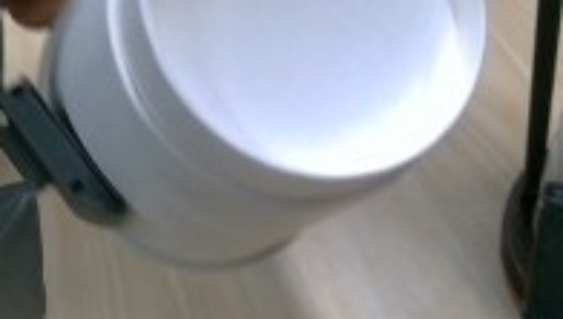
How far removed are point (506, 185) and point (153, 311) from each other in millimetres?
147

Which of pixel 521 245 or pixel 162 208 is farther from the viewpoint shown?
pixel 521 245

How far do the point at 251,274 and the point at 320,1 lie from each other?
0.153 m

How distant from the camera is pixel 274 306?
0.748 feet

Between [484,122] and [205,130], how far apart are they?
0.214 meters

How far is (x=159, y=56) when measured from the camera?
88mm

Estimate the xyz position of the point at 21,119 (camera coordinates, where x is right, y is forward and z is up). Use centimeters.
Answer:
(-5.9, 13.7, 0.9)

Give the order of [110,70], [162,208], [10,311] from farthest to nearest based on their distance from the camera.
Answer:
[162,208] > [110,70] > [10,311]

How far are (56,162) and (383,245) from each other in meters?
0.142

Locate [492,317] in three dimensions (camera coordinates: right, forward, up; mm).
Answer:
(71, 216, -54)

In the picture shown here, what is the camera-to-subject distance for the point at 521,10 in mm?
332

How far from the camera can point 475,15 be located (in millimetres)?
109

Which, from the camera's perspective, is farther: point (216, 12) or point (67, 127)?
point (67, 127)

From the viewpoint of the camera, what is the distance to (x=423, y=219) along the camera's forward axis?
248mm

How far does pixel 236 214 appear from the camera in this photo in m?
0.117

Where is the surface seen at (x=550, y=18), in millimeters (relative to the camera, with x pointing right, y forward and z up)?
(75, 184, 40)

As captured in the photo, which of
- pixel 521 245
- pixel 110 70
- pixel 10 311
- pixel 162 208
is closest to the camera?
pixel 10 311

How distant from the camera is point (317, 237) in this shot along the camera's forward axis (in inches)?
9.71

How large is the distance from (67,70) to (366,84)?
0.065 metres

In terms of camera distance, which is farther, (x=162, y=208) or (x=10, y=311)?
(x=162, y=208)

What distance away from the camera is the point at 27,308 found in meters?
0.083

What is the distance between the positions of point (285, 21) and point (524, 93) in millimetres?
217

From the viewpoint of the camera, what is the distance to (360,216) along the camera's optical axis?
251mm
